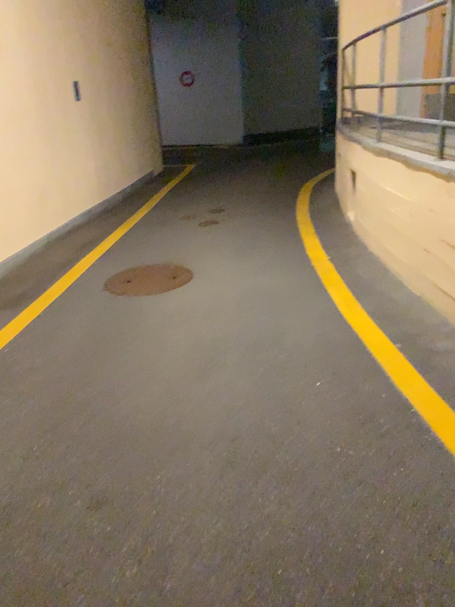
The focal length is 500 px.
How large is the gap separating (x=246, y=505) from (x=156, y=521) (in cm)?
33

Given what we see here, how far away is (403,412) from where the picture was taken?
232cm

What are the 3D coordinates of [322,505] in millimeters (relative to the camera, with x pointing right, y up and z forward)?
(351, -762, 1840)

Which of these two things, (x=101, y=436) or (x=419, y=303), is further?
(x=419, y=303)

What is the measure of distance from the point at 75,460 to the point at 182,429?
48 cm

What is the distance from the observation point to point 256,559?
65.0 inches

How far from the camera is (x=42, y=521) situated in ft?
6.12

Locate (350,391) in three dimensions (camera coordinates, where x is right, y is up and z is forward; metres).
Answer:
(0.62, -0.47, 2.51)

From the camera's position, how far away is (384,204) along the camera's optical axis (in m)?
3.95

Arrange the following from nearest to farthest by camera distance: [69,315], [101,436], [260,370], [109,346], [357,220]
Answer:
[101,436]
[260,370]
[109,346]
[69,315]
[357,220]

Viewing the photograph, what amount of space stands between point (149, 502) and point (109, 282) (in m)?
2.65

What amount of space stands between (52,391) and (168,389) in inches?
25.4

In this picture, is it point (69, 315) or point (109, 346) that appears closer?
point (109, 346)

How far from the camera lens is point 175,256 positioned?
484cm

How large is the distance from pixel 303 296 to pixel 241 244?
1.47 meters

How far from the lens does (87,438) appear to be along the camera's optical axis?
2311 millimetres

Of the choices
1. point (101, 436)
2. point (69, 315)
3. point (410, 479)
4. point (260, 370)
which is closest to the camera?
point (410, 479)

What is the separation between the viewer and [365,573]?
5.17ft

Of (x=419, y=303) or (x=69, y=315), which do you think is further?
(x=69, y=315)

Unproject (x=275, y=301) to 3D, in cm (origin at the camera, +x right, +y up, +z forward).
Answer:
(35, -3, 364)

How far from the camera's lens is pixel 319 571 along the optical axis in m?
1.60

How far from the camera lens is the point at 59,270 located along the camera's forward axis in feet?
15.2

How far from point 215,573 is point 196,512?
27 centimetres
